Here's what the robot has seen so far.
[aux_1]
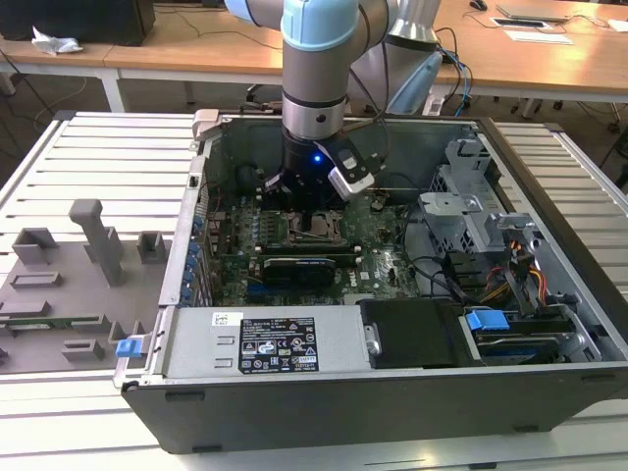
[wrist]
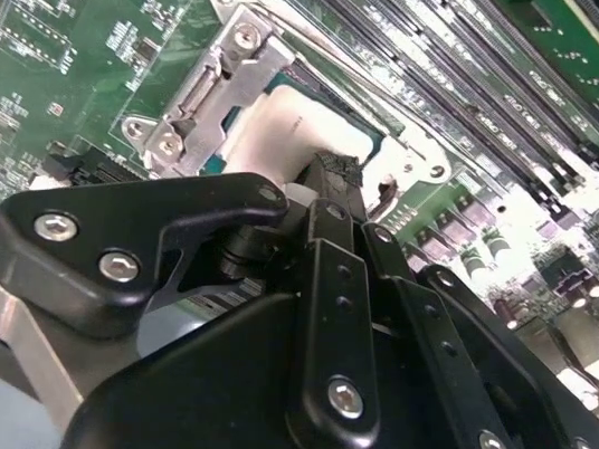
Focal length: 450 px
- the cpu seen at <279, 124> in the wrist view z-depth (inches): 6
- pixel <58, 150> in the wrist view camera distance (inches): 6
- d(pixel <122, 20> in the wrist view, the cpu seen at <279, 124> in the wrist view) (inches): 2
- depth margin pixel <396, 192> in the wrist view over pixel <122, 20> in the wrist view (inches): 1
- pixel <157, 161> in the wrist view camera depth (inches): 6
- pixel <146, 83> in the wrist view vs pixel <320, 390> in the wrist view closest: pixel <320, 390> in the wrist view
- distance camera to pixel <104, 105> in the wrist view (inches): 6
